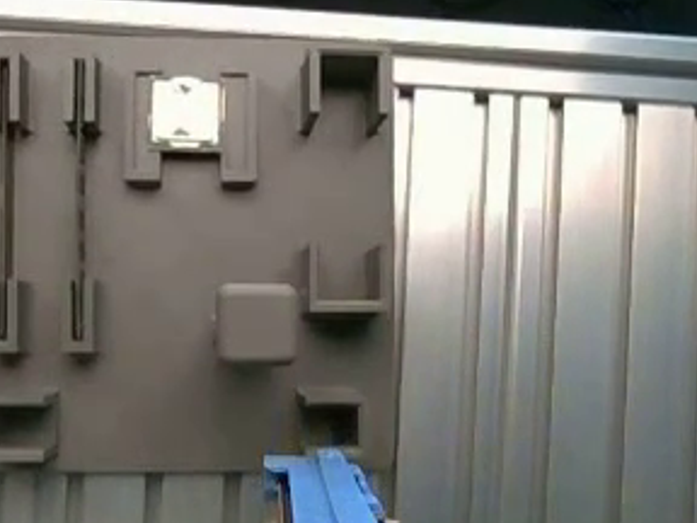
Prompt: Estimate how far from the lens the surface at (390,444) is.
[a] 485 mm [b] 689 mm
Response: [a]

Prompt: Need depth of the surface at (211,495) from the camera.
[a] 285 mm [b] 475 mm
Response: [b]

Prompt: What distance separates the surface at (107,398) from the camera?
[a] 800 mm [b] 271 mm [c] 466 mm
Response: [c]

